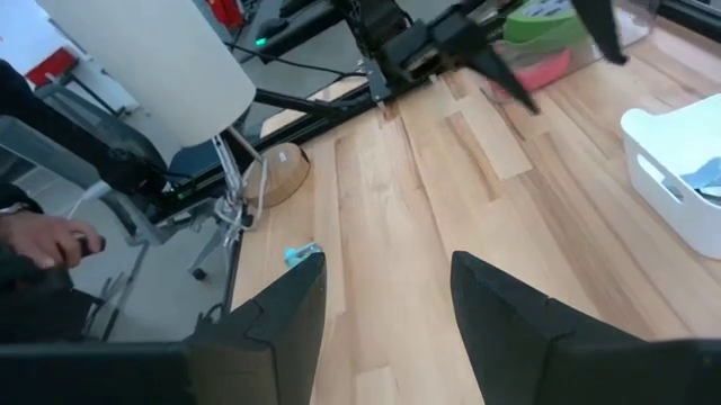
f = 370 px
Q1. Is the gap between the camera and pixel (160, 206) smaller than 200 centimetres?
A1. yes

Q2. If I drew a straight line from pixel (361, 137) to pixel (24, 106), how long would it be? I need it in cm. Roughly is fine. Say it as you would aloud.
A2. fifty-five centimetres

Q3. How far back from the lens is pixel (361, 137)? I need it in cm. Roughly is fine. Say it as you would aloud.
A3. sixty-eight centimetres

Q4. the camera and pixel (517, 206) less than 20 centimetres apart?
A4. no

Q5. the depth at pixel (24, 106)? I need it in cm. Roughly is fine. Say it as you would aloud.
A5. fifty-eight centimetres

Q6. What's the camera's distance to pixel (199, 29)? I need it in cm. Roughly is fine. Say it as you would aloud.
A6. fifty-one centimetres

Q7. Report the depth value at pixel (332, 273). I need it in cm. Roughly is fine. Say it as you would aloud.
A7. fifty centimetres

